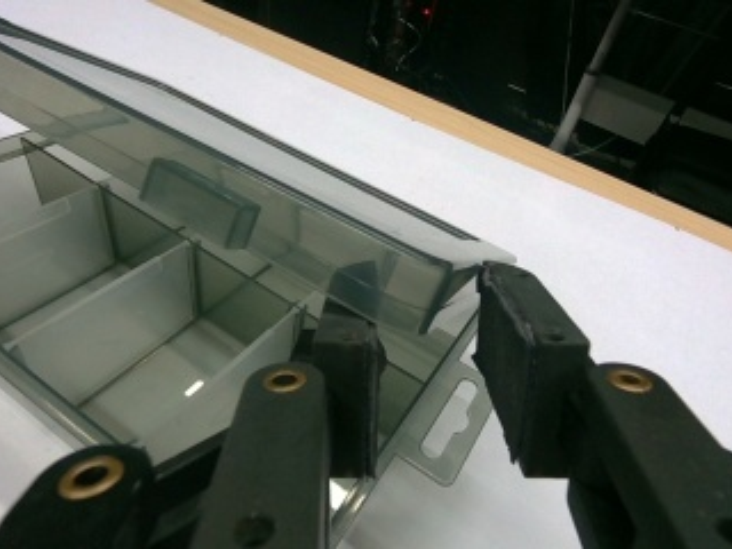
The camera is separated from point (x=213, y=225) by 12 cm.
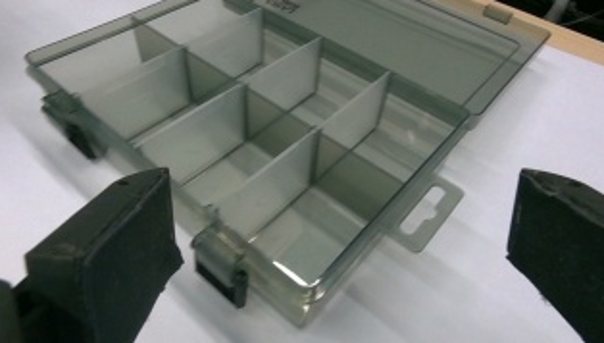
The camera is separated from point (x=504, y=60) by 31 cm.
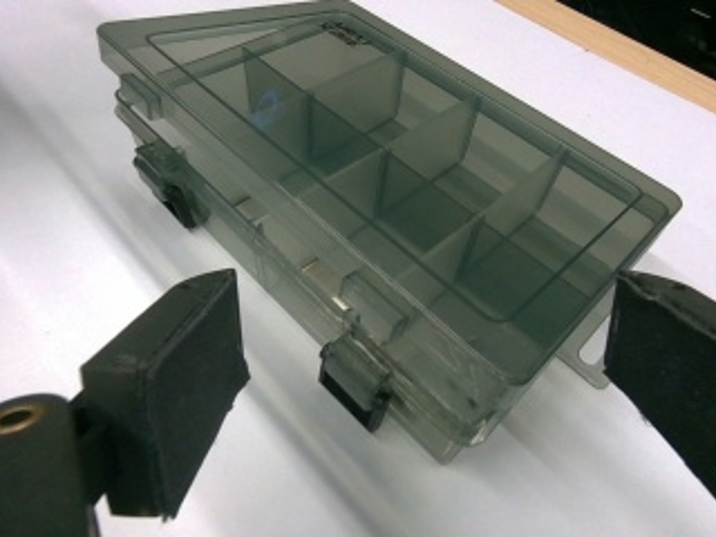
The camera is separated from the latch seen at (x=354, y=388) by 15 cm.
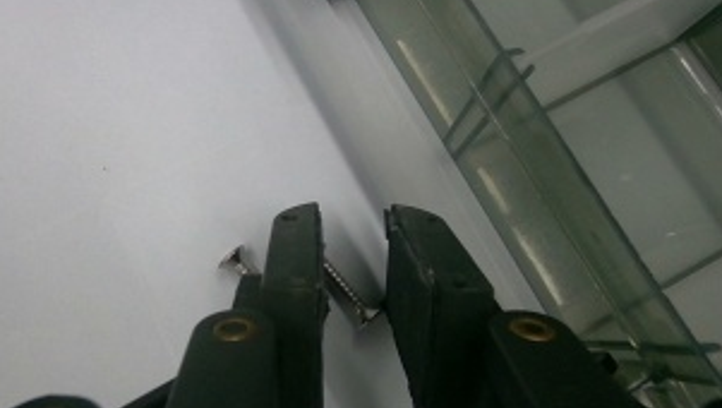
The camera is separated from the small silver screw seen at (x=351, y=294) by 11 cm.
